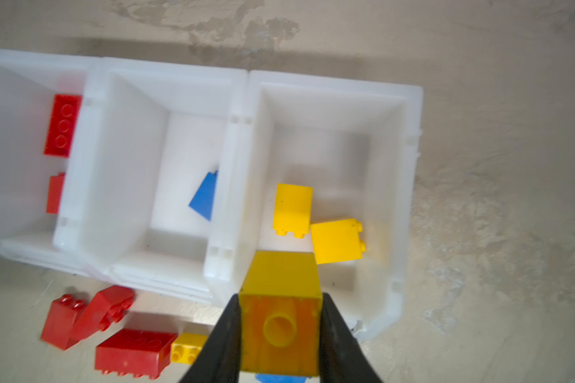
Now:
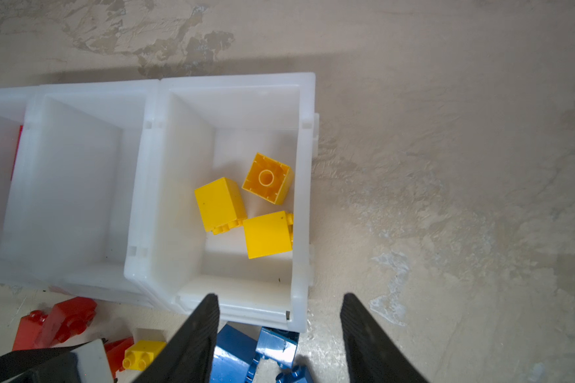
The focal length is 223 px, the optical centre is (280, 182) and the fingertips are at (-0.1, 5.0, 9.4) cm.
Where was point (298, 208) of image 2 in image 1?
[399, 226]
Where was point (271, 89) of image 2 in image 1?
[372, 98]
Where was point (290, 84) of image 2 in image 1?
[396, 96]
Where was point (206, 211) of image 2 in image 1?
[280, 214]
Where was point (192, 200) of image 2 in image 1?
[260, 199]
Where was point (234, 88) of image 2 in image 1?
[336, 91]
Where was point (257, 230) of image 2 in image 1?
[327, 236]
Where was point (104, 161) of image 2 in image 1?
[153, 146]
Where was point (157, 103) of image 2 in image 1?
[245, 97]
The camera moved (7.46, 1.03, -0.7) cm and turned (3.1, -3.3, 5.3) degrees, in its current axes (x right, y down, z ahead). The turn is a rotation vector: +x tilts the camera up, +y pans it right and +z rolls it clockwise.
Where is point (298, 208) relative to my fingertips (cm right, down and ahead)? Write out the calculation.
Same point in image 1: (399, 226)
Lens distortion: small
Corrected for the turn = (399, 226) rotated by (-3.1, 3.3, -5.3) degrees = (422, 228)
Parallax in x = 422 − 298 = 124 px
Pixels from centre = 422 − 280 = 142 px
Depth = (focal length × move right − pixels from centre × move ahead) / parallax = (223 × 7.46 − 142 × (-0.7)) / 124 = (1663.58 − (-99.4)) / 124 = 1762.98 / 124 = 14.2 cm
Right of the camera ≈ 1.1 cm
Down from the camera ≈ 1.5 cm
From the fingertips = (right, down, depth) − fingertips = (1.1, 1.5, 14.2) − (-0.1, 5.0, 9.4) = (1.2, -3.5, 4.8) cm
Between the fingers? no
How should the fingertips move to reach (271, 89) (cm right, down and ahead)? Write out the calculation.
Same point in image 1: (372, 98)
Lens distortion: small
Corrected for the turn = (372, 98) rotated by (-3.1, 3.3, -5.3) degrees = (378, 101)
Parallax in x = 378 − 271 = 107 px
Pixels from centre = 378 − 280 = 98 px
Depth = (focal length × move right − pixels from centre × move ahead) / parallax = (223 × 7.46 − 98 × (-0.7)) / 107 = (1663.58 − (-68.6)) / 107 = 1732.18 / 107 = 16.2 cm
Right of the camera ≈ -0.7 cm
Down from the camera ≈ -6.4 cm
From the fingertips = (right, down, depth) − fingertips = (-0.7, -6.4, 16.2) − (-0.1, 5.0, 9.4) = (-0.6, -11.4, 6.8) cm
Between the fingers? no
